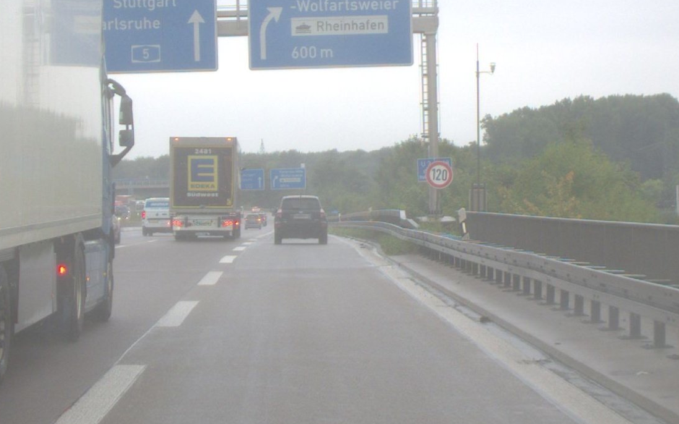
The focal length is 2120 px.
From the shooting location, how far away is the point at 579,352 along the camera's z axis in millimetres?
19593

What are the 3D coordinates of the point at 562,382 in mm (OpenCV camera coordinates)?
(1834, 1391, 17528)

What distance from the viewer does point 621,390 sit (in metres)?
16.5

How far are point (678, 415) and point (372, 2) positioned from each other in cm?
6423

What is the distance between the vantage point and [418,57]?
7771 centimetres

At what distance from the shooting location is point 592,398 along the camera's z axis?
16.1 meters

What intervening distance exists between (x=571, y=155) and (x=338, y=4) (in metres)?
21.5

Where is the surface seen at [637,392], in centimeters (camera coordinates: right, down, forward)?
(222, 134, 1594)

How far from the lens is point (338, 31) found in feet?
255

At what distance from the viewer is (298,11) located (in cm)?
7759

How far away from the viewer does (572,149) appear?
58.3 m

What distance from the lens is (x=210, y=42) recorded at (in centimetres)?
7761

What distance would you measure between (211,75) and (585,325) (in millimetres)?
55311

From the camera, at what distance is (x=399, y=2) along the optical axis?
77663 mm

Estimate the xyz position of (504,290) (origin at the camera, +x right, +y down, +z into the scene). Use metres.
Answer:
(2.43, 1.15, 31.25)
